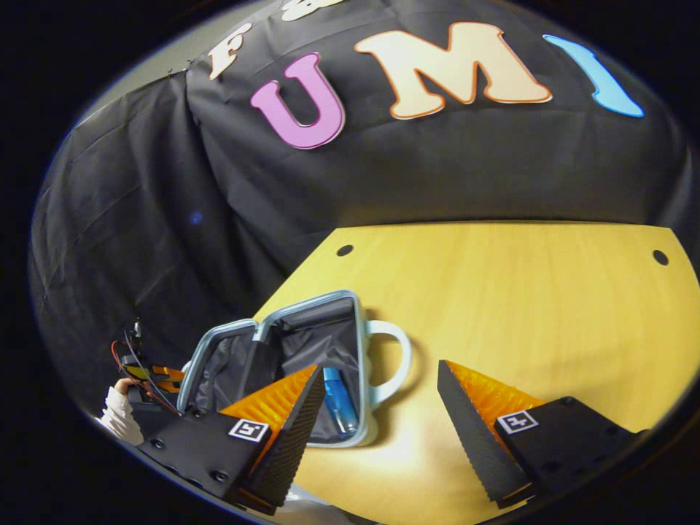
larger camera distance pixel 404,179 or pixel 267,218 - Pixel 267,218
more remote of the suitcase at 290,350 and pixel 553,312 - The suitcase at 290,350
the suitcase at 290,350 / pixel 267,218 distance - 598 millimeters
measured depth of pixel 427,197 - 541 millimeters
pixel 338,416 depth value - 254 millimeters
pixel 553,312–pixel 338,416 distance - 376 millimeters
